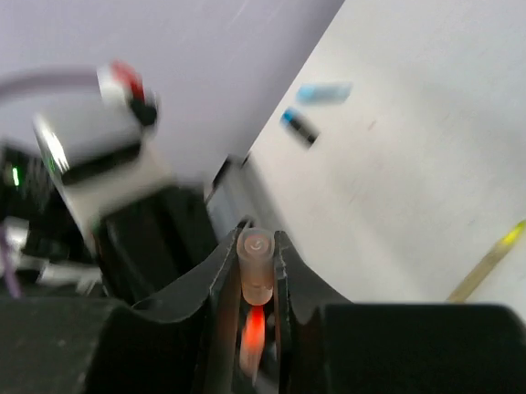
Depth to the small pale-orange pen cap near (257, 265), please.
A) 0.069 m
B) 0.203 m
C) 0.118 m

C

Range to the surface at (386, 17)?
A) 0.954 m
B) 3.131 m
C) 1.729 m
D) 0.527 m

D

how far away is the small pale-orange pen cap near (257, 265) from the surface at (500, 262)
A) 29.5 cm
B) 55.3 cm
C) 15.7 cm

A

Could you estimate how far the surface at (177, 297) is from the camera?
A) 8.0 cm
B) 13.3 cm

A

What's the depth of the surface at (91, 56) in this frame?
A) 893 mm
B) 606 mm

B

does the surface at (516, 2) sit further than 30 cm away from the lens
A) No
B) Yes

B

